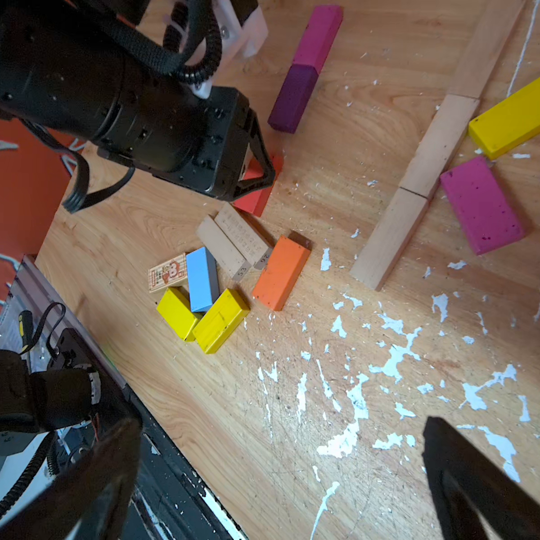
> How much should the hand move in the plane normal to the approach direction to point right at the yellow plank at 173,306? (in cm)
The alignment correction needed for the yellow plank at 173,306 in gripper coordinates is 12.2 cm to the left and 9.9 cm down.
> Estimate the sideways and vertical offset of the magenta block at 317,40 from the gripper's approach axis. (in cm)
Move 3.2 cm to the right and 14.0 cm up.
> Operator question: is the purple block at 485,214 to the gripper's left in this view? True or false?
False.
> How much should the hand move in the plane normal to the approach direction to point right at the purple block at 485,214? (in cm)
To line the gripper up with the purple block at 485,214 in its own frame, it should move 13.9 cm to the right and 2.2 cm up.
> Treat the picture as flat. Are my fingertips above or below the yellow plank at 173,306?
The fingertips appear below the yellow plank at 173,306 in the picture.
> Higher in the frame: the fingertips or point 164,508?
In the frame, the fingertips appear higher than point 164,508.
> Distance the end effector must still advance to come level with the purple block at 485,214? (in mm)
140 mm from the fingertips.
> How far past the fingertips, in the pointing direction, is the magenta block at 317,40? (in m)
0.305 m along the approach axis.
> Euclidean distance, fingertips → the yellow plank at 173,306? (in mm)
Close to 264 mm.
